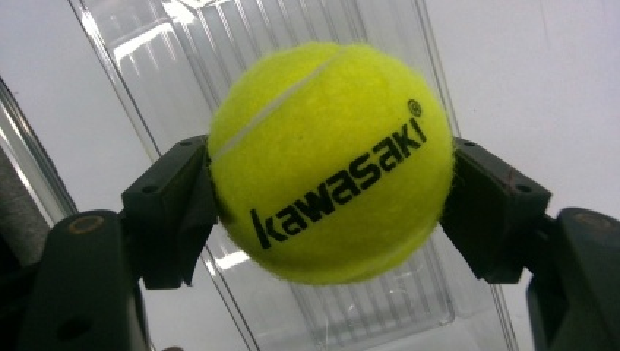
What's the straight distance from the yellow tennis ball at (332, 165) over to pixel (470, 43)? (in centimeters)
~13.9cm

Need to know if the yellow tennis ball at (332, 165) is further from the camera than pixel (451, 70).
no

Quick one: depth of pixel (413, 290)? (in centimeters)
~20.2cm

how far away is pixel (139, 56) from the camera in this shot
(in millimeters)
~167mm

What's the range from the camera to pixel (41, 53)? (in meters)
~0.167m

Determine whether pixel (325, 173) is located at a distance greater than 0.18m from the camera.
no

